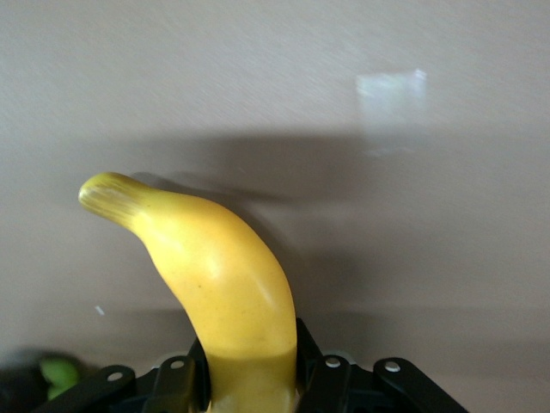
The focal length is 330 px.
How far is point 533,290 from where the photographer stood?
141 mm

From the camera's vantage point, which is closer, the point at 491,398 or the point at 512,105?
the point at 512,105

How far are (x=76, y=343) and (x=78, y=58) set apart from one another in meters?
0.133

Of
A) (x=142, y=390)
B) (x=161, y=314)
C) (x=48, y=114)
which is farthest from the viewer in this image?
(x=161, y=314)

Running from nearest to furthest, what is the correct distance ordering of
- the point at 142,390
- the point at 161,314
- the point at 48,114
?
the point at 142,390
the point at 48,114
the point at 161,314

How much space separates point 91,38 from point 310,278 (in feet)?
0.431

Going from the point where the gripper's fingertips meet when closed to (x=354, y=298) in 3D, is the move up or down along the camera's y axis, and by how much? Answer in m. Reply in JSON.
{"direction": "up", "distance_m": 0.023}

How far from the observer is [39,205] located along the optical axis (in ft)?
0.485

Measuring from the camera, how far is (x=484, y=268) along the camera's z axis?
0.140 meters

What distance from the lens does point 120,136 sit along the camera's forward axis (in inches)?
5.40

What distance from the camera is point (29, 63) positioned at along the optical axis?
13.2cm

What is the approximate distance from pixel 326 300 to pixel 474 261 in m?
0.065

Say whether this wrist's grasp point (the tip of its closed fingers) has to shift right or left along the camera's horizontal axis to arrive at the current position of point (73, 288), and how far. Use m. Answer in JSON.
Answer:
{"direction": "left", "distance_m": 0.087}

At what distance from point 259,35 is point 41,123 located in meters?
0.098

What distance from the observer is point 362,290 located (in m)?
0.147

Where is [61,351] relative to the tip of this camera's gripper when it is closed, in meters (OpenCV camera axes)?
(-0.099, 0.009, 0.003)

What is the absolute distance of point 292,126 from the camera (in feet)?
0.430

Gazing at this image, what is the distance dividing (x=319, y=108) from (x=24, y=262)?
0.500 ft

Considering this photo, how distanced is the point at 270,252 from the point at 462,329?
9.6 cm

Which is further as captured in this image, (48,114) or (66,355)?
(66,355)

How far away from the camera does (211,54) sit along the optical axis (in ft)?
0.415

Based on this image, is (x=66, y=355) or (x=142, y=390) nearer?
(x=142, y=390)

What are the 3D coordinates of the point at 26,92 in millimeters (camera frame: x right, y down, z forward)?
(-103, -48, 135)

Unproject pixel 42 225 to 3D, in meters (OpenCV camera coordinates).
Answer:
(-0.107, 0.007, 0.150)

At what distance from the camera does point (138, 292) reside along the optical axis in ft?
0.510

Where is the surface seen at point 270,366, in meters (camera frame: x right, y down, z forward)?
(-0.003, 0.054, 0.114)

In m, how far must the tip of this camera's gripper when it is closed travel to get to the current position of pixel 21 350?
0.121
